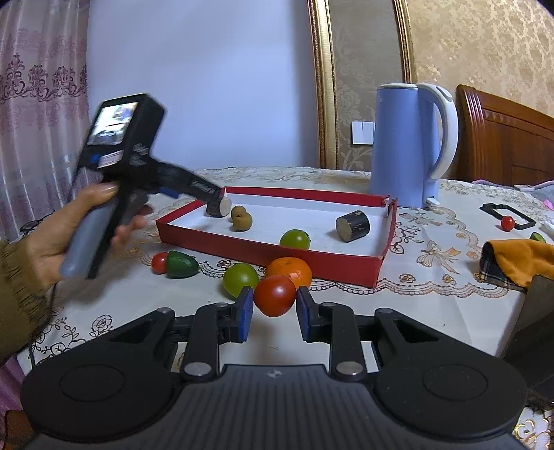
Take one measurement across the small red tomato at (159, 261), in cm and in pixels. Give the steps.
Physical size ≈ 2.6 cm
Opposite edges: (158, 274), (160, 252)
Apparent size = √((160 − 158)² + (274 − 252)²) = 22 px
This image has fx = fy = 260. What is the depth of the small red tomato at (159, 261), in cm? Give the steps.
Distance = focal length × physical size ÷ apparent size = 260 × 2.6 ÷ 22 = 30.7 cm
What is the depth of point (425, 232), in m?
0.336
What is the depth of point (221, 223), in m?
0.418
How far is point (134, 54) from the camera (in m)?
0.949
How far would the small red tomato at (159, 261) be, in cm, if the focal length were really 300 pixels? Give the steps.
Distance = focal length × physical size ÷ apparent size = 300 × 2.6 ÷ 22 = 35.5 cm
